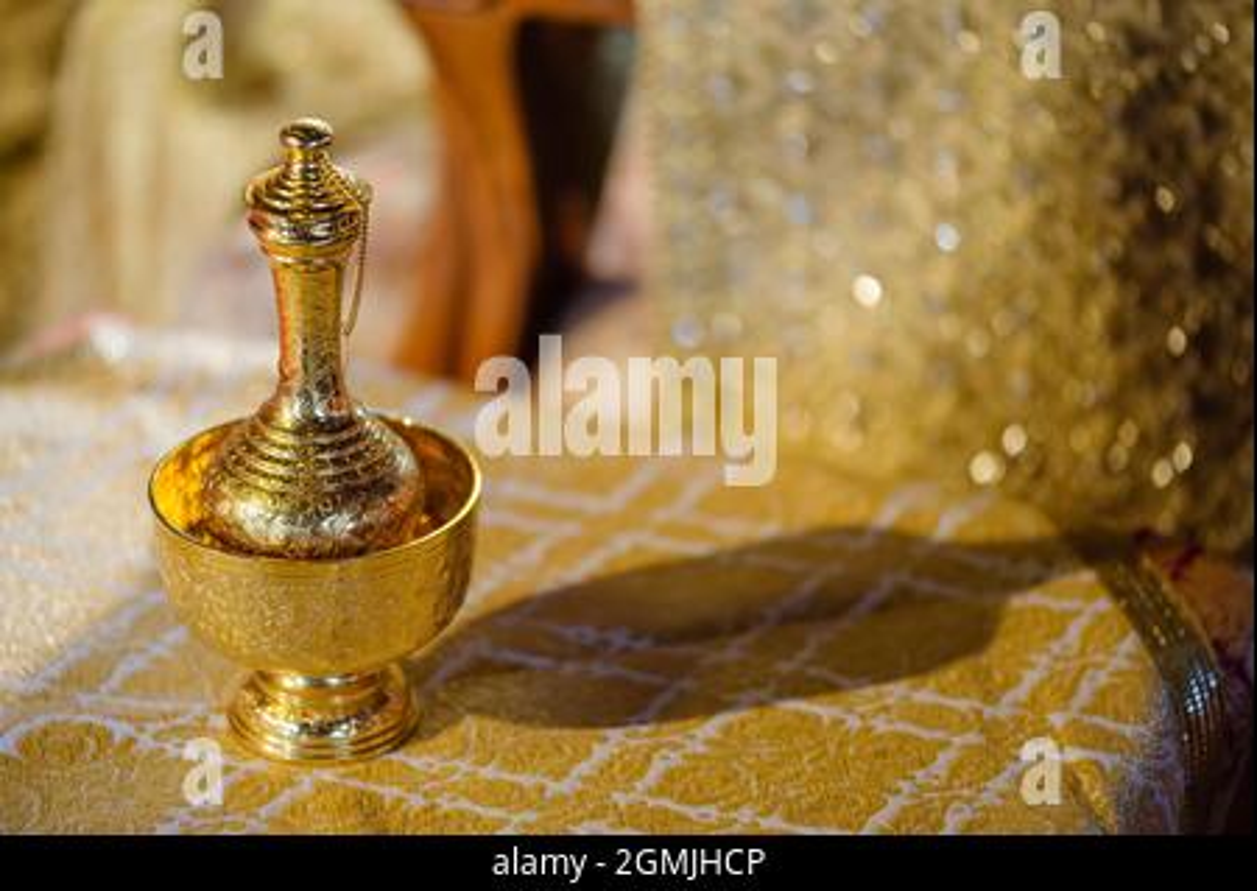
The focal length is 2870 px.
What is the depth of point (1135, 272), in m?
1.255
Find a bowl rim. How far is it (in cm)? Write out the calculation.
Location: (333, 560)
Endpoints: (152, 512), (481, 487)
Apparent size = sqrt((481 - 152)^2 + (512 - 487)^2) = 330 px
Actual size: about 11.7 cm
Depth = focal length * actual size / apparent size = 2870 * 11.7 / 330 = 101.8 cm
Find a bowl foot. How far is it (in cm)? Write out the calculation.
Location: (322, 716)
Endpoints: (230, 719), (414, 710)
Apparent size = sqrt((414 - 230)^2 + (719 - 710)^2) = 184 px
Actual size: about 6.4 cm
Depth = focal length * actual size / apparent size = 2870 * 6.4 / 184 = 99.8 cm
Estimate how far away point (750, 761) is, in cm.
101.2
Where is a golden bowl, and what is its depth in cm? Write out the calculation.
Location: (319, 607)
Endpoints: (174, 604), (456, 610)
Apparent size = sqrt((456 - 174)^2 + (610 - 604)^2) = 282 px
Actual size: about 9.5 cm
Depth = focal length * actual size / apparent size = 2870 * 9.5 / 282 = 96.7 cm
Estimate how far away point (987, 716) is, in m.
1.037
